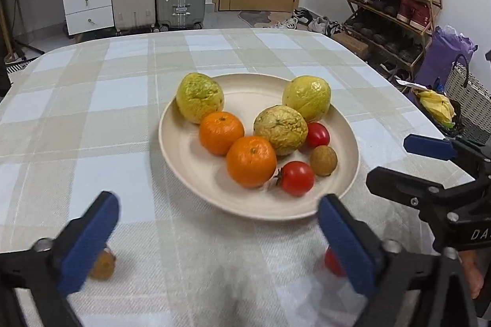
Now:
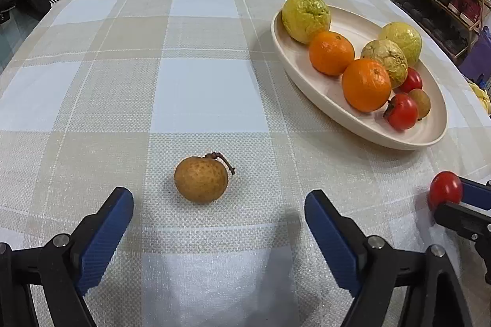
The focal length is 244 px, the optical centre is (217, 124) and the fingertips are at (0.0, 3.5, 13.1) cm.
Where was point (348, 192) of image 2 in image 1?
[228, 267]
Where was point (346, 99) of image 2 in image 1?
[232, 177]
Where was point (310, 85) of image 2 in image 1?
[194, 171]
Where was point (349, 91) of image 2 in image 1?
[233, 171]
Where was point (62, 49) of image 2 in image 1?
[8, 151]
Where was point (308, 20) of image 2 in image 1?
[195, 105]
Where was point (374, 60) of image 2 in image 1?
[258, 135]
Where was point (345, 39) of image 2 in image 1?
[231, 117]
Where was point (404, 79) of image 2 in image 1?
[301, 141]
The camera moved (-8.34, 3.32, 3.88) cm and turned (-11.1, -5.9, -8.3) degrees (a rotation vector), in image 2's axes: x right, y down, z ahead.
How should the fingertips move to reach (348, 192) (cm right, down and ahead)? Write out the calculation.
Match in image 1: (228, 267)
Lens distortion: too large to triangulate
Estimated depth ≈ 15.6 cm
Right of the camera ≈ 9.7 cm
Down from the camera ≈ 5.0 cm
From the fingertips = (right, down, depth) - fingertips = (9.7, 5.0, 15.6) - (0.0, 3.5, 13.1) = (9.7, 1.5, 2.5) cm
Would the fingertips close on that exact spot? no
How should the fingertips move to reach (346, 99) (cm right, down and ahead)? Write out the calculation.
Match in image 1: (232, 177)
Lens distortion: too large to triangulate
Estimated depth ≈ 20.2 cm
Right of the camera ≈ 11.9 cm
Down from the camera ≈ -2.3 cm
From the fingertips = (right, down, depth) - fingertips = (11.9, -2.3, 20.2) - (0.0, 3.5, 13.1) = (11.9, -5.8, 7.1) cm
Would the fingertips close on that exact spot? no
